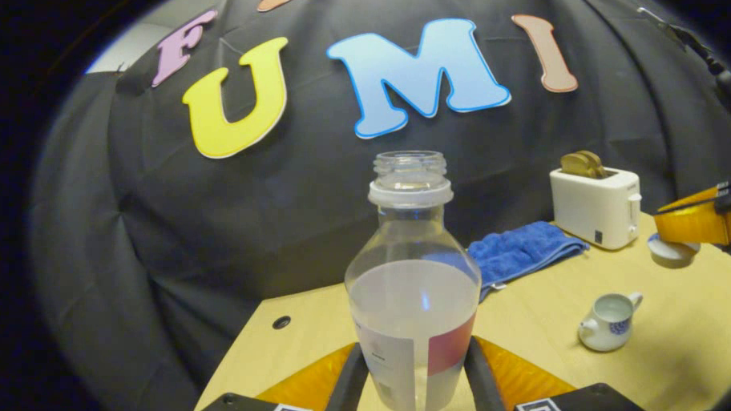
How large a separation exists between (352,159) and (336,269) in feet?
1.048

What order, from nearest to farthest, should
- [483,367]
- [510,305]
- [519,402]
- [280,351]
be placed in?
[519,402] < [483,367] < [510,305] < [280,351]

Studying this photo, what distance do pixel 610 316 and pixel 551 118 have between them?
20.83 inches

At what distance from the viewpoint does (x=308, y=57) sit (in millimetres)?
532

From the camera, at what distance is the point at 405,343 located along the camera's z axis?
0.089 m

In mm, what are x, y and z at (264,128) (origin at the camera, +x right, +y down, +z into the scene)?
(-250, -216, 570)

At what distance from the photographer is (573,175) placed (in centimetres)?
43.4

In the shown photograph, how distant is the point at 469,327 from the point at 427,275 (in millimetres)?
39

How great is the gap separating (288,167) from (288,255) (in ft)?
0.841

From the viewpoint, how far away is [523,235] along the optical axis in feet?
1.634

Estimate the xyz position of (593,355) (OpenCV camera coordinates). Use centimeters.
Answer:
(29.4, 21.9, 17.6)

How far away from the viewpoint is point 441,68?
511mm

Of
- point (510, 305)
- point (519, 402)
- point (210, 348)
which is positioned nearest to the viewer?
point (519, 402)

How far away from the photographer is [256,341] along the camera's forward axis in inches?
19.94

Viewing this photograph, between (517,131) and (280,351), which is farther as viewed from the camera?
(517,131)

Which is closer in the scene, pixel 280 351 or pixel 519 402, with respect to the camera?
pixel 519 402

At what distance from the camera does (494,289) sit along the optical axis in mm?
427

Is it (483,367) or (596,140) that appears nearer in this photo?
(483,367)

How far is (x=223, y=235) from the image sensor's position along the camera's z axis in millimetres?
634

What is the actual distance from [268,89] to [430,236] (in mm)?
636

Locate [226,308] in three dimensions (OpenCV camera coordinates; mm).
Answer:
(-481, 363, 700)

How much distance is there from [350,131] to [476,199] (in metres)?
0.347

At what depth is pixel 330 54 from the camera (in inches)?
20.70
